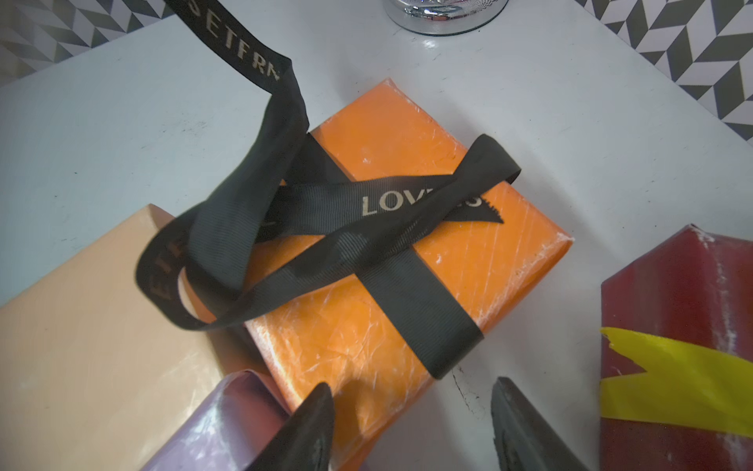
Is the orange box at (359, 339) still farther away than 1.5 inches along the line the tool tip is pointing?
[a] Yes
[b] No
[b] No
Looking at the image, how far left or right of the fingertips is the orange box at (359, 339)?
Left by 1.2 centimeters.
